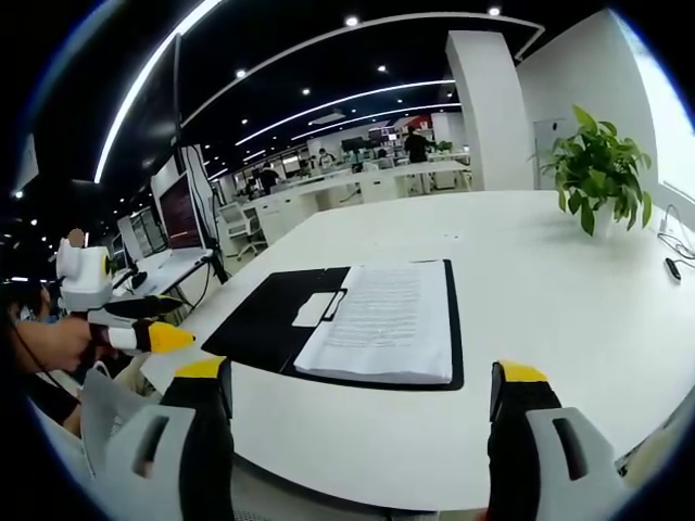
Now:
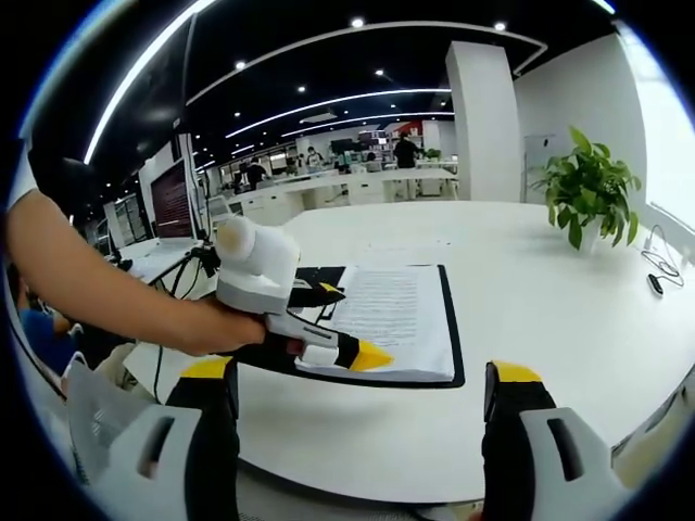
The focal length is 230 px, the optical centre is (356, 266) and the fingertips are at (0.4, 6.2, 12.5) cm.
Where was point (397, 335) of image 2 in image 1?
[396, 336]
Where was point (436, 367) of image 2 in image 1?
[432, 369]
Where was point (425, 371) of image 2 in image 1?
[420, 373]
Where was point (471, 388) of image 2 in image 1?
[470, 390]
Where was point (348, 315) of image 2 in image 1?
[348, 316]
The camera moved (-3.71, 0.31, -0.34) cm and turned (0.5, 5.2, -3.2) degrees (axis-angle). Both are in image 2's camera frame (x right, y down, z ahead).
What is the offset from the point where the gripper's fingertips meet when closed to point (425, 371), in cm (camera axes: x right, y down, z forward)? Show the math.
In image 1: (420, 373)
Lens distortion: large, but it has little effect on this depth
Corrected for the turn = (420, 373) rotated by (-0.5, -5.2, 3.2) degrees = (392, 376)
Shift in x = 392 - 425 = -33 px
Pixels from centre = 392 - 356 = 36 px
Depth = (focal length × move right - pixels from centre × move ahead) / shift = (230 × (-3.71) - 36 × (-0.34)) / (-33) = (-853.3 - (-12.24)) / (-33) = -841.06 / (-33) = 25.5 cm
Right of the camera ≈ 8.5 cm
Down from the camera ≈ 13.1 cm
Offset = (right, down, depth) - fingertips = (8.5, 13.1, 25.5) - (0.4, 6.2, 12.5) = (8.1, 6.9, 13.0) cm
Between the fingers? no
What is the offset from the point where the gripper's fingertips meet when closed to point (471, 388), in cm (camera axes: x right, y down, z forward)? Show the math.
In image 1: (470, 390)
Lens distortion: too large to triangulate
Depth by eye ≈ 22.6 cm
Right of the camera ≈ 14.0 cm
Down from the camera ≈ 14.8 cm
Offset = (right, down, depth) - fingertips = (14.0, 14.8, 22.6) - (0.4, 6.2, 12.5) = (13.6, 8.6, 10.1) cm
Between the fingers? no
